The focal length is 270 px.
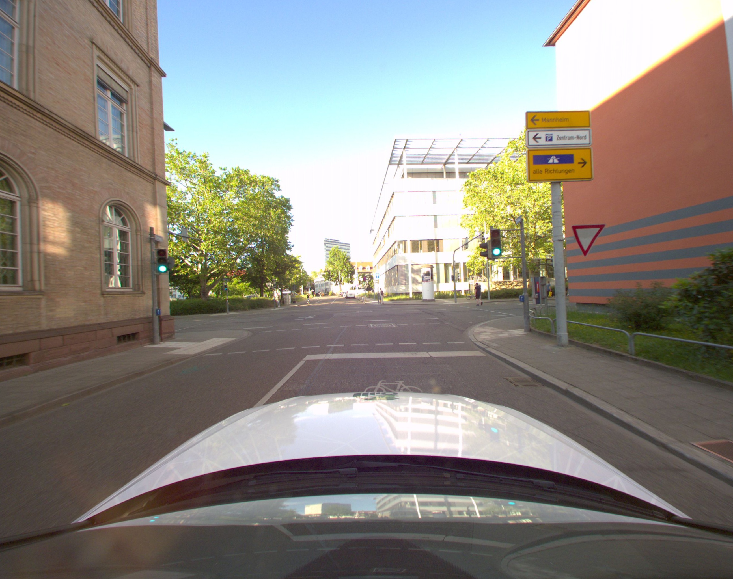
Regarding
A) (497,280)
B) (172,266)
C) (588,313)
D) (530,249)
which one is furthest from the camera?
(497,280)

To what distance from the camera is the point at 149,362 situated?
6830 millimetres

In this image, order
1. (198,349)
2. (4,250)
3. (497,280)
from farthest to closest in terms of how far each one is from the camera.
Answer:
(497,280)
(198,349)
(4,250)

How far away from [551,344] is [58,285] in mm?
11891

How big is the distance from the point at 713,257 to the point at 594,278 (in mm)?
7663

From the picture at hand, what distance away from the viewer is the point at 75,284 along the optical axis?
7.01 m

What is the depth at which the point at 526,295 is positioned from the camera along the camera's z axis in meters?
8.52

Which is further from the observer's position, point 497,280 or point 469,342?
point 497,280

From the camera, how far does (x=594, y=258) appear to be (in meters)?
10.8

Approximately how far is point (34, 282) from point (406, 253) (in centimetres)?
3874

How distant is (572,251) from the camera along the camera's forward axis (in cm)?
1178

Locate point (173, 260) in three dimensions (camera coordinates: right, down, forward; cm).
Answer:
(-686, -93, 947)

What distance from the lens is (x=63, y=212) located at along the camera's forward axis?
22.2ft

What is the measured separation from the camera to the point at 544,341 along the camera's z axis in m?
6.89

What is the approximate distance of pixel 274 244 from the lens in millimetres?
28479

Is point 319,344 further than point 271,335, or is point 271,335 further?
point 271,335

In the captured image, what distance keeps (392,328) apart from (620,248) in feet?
28.3

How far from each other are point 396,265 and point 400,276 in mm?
2126

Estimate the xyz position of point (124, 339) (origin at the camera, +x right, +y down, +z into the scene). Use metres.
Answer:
(-7.74, 1.58, 8.60)

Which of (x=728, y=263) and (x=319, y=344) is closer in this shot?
(x=728, y=263)

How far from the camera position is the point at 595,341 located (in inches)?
233

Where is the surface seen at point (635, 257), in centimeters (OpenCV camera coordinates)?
(888, -99, 923)

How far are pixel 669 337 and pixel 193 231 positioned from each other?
3089cm
